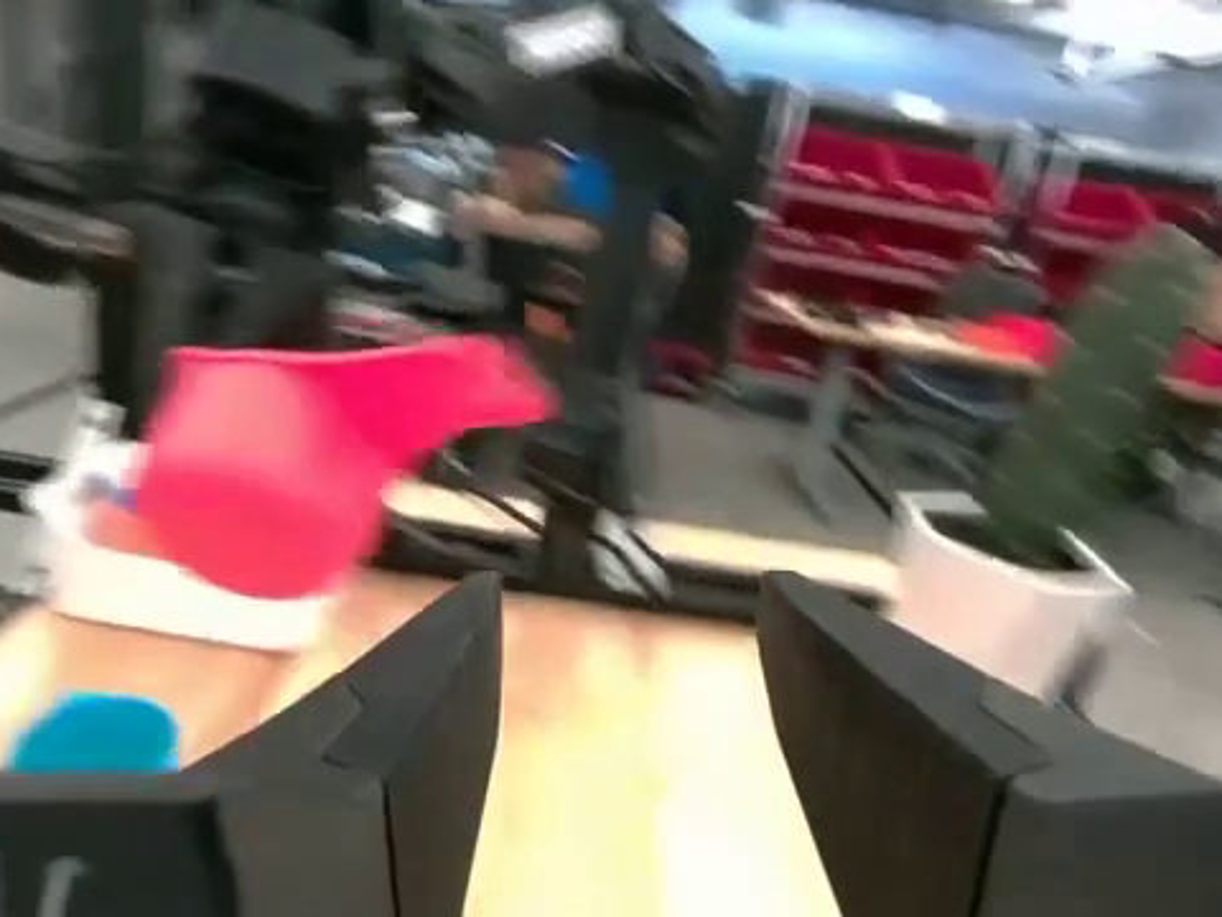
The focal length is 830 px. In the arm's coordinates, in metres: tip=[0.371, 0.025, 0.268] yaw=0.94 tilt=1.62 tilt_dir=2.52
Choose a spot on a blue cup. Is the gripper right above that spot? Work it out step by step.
Blue cup: at (105, 734)
Spot straight below the gripper: below the image
Offset right in the image ≈ -0.201 m
Offset up in the image ≈ 0.247 m
Image right, in the arm's axes = (cos(yaw), sin(yaw)) = (cos(0.94), sin(0.94)) = (0.590, 0.808)
Image up, in the arm's axes = (-sin(yaw), cos(yaw)) = (-0.808, 0.590)
Move = offset right · image right + offset up · image up = -0.201 · (0.590, 0.808) + 0.247 · (-0.808, 0.590) = (-0.318, -0.017) m
Goal = tip + move = (0.371, 0.025) + (-0.318, -0.017) = (0.053, 0.008) m
Length of the move = √((-0.318)² + (-0.017)²) = 0.318 m
Lined up (within 0.02 m)? 0.318 ≥ 0.02, so no
